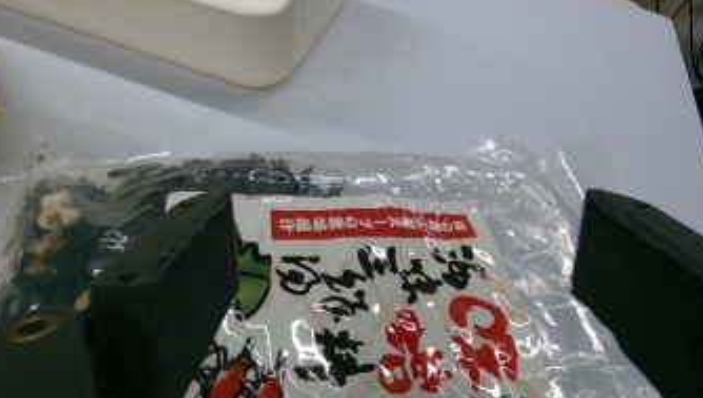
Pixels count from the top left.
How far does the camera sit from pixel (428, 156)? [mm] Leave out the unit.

230

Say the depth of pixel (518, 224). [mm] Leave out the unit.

212

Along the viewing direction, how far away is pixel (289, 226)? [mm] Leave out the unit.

163

